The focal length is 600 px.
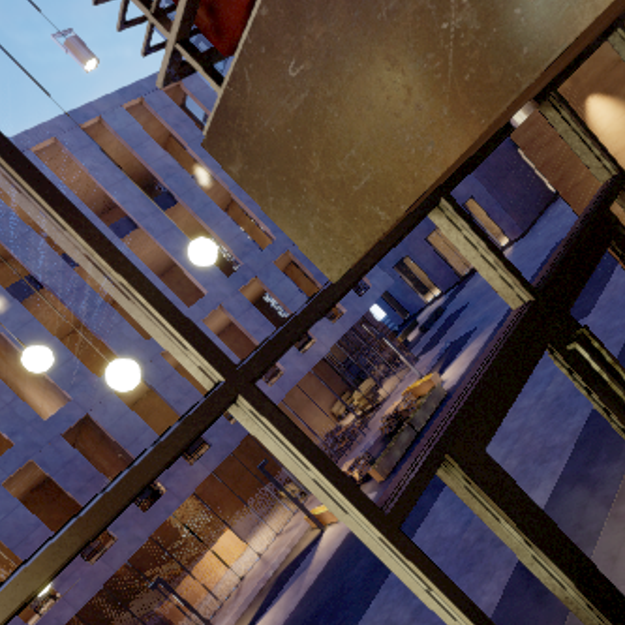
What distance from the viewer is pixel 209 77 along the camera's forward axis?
1.85 m

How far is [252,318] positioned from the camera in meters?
22.8

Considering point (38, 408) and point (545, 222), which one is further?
point (545, 222)

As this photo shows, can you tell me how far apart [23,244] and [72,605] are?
11159mm

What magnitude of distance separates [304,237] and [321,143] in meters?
0.35

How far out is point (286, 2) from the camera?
4.95ft

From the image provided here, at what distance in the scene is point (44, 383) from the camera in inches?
784

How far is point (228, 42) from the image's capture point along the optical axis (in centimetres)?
188

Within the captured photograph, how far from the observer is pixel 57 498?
23969 millimetres

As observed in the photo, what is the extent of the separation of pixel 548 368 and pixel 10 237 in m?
16.9

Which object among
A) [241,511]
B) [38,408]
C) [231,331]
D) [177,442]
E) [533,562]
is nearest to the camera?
[177,442]

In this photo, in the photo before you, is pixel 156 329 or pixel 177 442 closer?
pixel 177 442

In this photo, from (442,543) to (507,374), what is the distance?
905cm

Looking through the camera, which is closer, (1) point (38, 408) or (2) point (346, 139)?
(2) point (346, 139)

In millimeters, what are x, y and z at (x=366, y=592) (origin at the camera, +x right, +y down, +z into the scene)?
(1195, 6045, 12351)

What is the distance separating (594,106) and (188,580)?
69.9ft

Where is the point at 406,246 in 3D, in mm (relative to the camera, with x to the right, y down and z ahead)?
(6502, -4255, 40598)

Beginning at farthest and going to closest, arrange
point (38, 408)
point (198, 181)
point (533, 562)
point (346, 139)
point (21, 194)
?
point (198, 181) → point (38, 408) → point (533, 562) → point (21, 194) → point (346, 139)

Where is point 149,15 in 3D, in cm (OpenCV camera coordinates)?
(-45, -83, 186)

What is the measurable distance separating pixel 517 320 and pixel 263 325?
1933 cm

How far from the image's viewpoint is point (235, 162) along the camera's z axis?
195 centimetres

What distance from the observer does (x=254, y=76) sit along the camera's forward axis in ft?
5.58

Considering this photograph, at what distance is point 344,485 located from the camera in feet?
9.17
